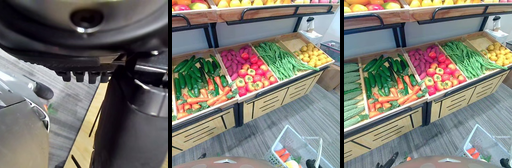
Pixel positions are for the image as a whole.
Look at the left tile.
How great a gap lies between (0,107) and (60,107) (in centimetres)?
50.7

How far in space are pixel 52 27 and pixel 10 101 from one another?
165mm

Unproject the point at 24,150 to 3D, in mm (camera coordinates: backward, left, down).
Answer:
(-119, 68, 77)

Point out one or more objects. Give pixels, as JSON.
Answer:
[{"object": "stray carrot", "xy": [47, 106]}]

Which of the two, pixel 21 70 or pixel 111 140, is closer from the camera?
pixel 111 140

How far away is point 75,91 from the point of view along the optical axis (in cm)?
67.0

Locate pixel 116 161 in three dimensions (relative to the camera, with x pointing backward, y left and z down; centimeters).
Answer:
(-5.9, -1.9, 4.6)

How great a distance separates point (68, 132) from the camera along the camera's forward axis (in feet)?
2.141

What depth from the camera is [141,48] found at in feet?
0.173

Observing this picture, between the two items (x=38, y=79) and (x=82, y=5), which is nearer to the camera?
(x=82, y=5)

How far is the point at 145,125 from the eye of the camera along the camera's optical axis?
49 millimetres

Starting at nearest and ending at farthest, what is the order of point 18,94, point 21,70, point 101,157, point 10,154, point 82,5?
1. point 82,5
2. point 101,157
3. point 10,154
4. point 18,94
5. point 21,70

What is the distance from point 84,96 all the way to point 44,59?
63.9cm

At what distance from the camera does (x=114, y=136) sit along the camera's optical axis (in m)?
0.059

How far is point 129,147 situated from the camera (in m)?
0.054

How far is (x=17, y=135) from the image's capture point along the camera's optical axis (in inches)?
4.79

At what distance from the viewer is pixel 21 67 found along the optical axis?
546 mm

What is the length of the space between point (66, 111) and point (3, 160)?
56.6 centimetres
